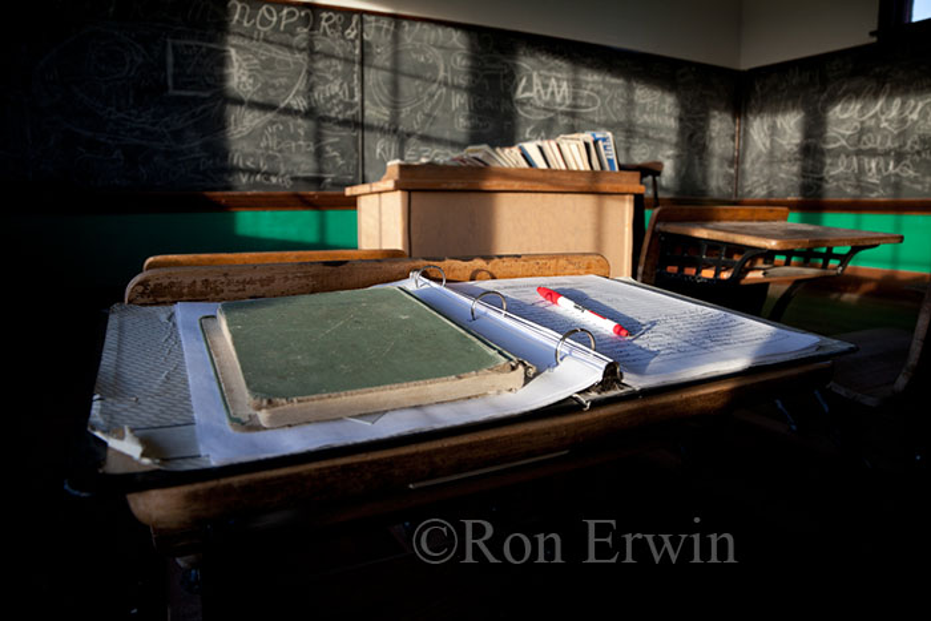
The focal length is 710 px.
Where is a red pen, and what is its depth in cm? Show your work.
Pixel: (583, 311)
Endpoints: (536, 287), (629, 335)
Size in the image = √((629 - 536)² + (335 - 287)²) = 105 px
Actual size ≈ 9.1 cm
Depth = focal length × actual size / size in the image = 710 × 9.1 / 105 = 61.5 cm
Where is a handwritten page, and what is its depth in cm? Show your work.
Pixel: (652, 327)
Endpoints: (447, 285), (811, 349)
Size in the image = √((811 - 447)² + (349 - 285)²) = 370 px
Actual size ≈ 28.8 cm
Depth = focal length × actual size / size in the image = 710 × 28.8 / 370 = 55.3 cm
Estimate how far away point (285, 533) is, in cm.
40.6
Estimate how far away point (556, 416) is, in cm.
42.0
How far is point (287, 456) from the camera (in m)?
0.360
